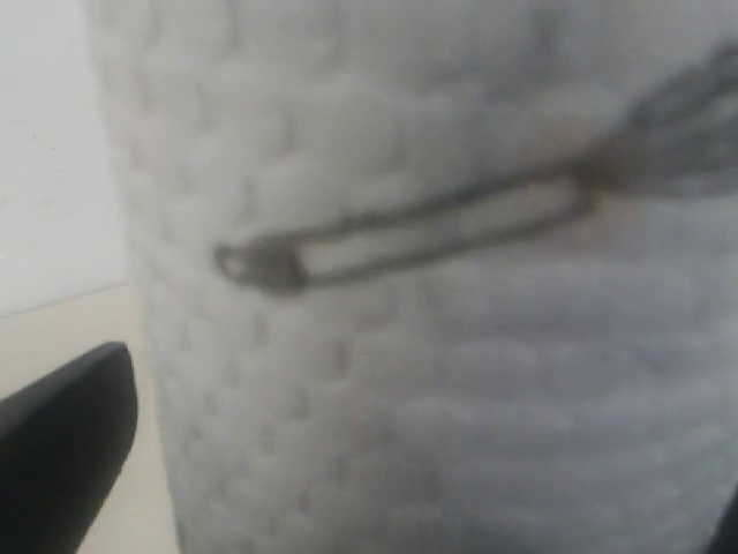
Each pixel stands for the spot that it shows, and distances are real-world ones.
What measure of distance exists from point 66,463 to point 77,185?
363mm

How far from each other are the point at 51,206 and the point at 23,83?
3.32 inches

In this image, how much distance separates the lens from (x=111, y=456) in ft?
0.350

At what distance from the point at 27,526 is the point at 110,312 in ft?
1.206

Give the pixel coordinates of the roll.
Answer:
(461, 346)

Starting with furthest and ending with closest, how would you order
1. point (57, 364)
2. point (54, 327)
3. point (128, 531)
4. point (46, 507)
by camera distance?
point (54, 327)
point (57, 364)
point (128, 531)
point (46, 507)

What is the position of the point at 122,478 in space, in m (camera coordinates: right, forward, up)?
(-0.121, 0.284, -0.112)

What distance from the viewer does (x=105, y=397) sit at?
0.103m

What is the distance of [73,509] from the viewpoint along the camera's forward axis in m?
0.094

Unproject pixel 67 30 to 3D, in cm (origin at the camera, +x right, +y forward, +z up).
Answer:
(-19.1, 36.5, 14.1)

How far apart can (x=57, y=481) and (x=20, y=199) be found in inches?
14.17

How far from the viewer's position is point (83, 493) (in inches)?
3.84

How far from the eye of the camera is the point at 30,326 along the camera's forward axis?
40.1 centimetres

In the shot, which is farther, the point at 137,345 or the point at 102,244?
the point at 102,244

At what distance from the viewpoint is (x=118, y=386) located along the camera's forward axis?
108 millimetres

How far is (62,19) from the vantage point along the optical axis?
14.22 inches

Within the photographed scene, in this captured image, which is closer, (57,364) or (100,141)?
(57,364)

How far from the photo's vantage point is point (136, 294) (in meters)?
0.446
